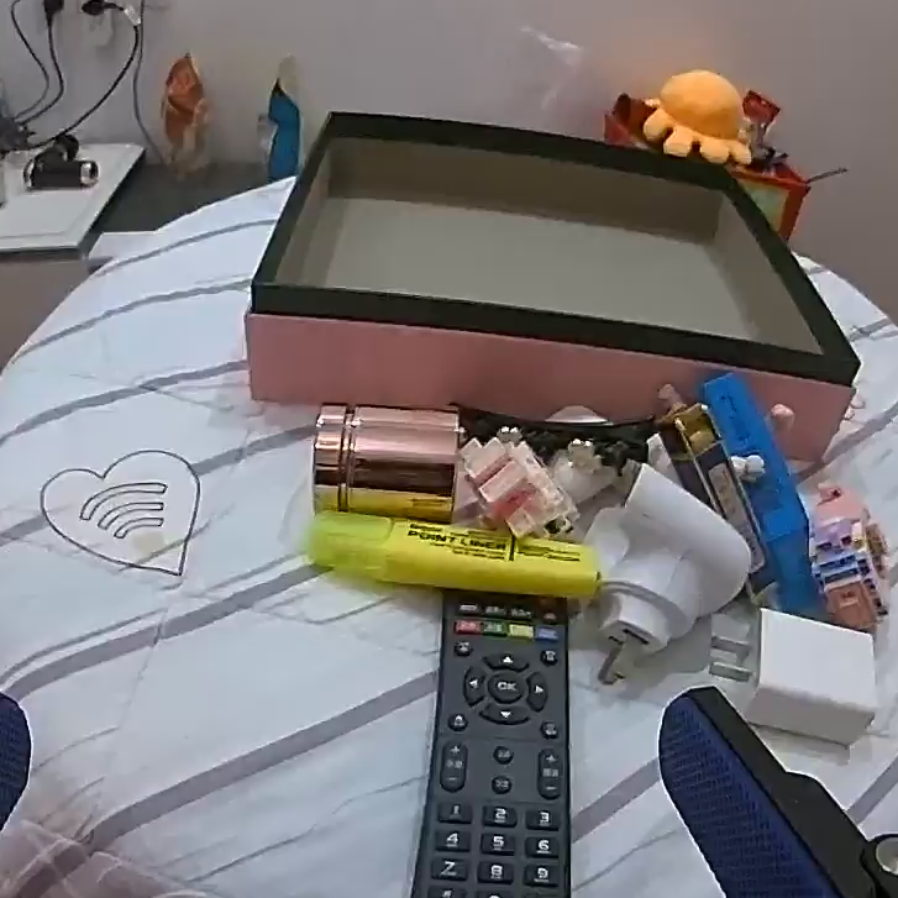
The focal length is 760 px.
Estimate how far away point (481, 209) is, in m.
0.486
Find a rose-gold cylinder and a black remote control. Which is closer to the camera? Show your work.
Rose-gold cylinder: pixel (379, 462), depth ≈ 27.3 cm
Black remote control: pixel (489, 897), depth ≈ 18.0 cm
Depths: 18.0 < 27.3
Answer: black remote control
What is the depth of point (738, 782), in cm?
8.1
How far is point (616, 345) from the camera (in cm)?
30.5
